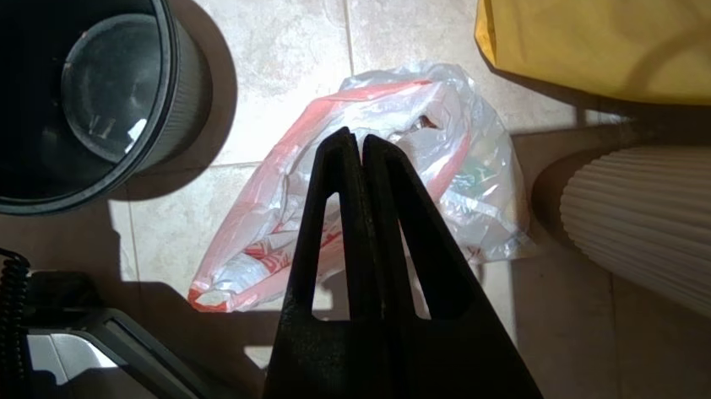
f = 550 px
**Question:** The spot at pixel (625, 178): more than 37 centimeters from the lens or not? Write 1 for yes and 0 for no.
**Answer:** 1

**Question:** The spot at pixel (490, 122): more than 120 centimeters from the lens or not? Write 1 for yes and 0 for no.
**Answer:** 0

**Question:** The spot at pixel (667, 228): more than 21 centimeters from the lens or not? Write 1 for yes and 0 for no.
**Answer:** 1

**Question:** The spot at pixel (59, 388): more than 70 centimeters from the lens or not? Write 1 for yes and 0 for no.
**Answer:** 0

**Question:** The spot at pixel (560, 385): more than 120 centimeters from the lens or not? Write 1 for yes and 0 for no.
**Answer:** 0

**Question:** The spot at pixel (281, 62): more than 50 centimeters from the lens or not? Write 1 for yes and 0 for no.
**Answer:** 1

